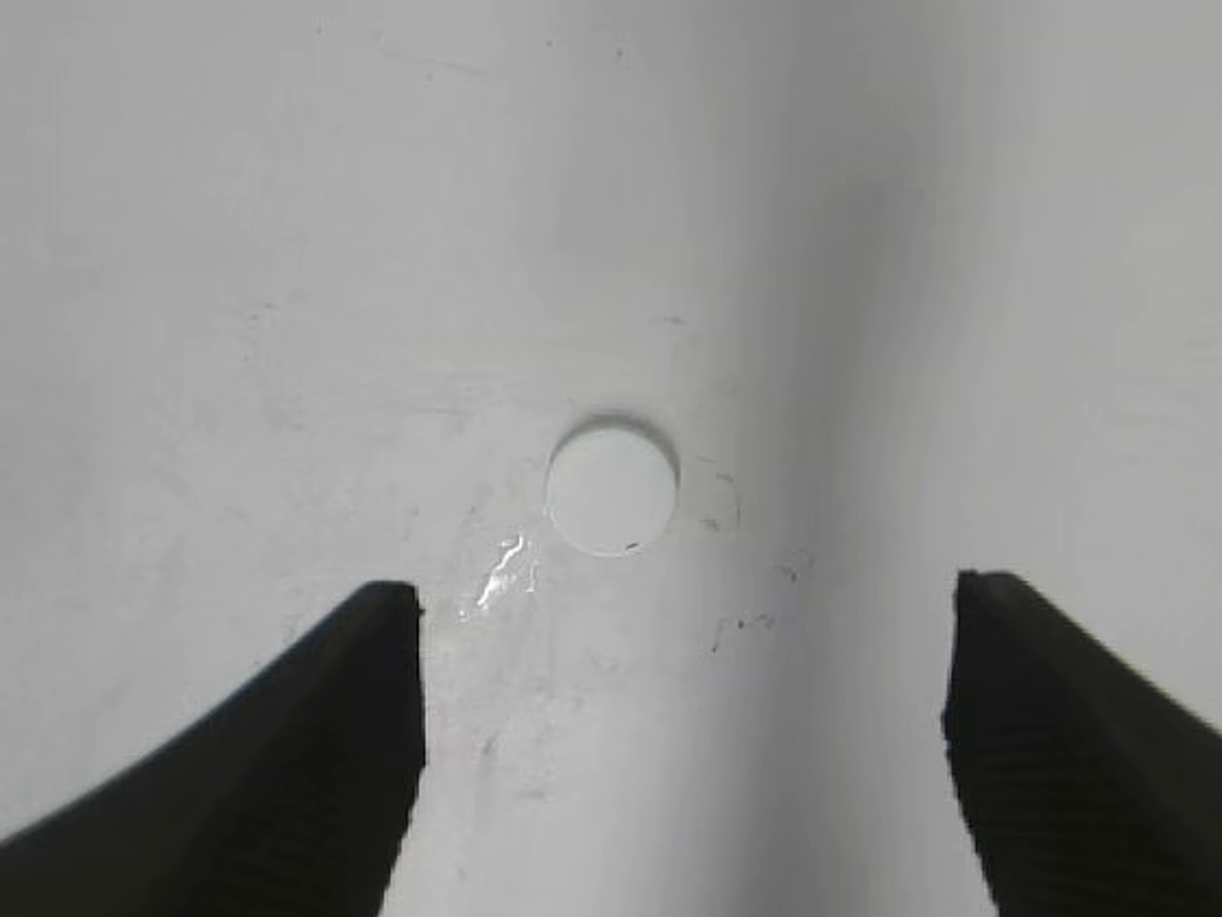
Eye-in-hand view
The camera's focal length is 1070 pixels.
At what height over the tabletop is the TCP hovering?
19.6 cm
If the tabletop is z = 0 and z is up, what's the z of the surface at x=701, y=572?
0.0 cm
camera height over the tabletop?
31.2 cm
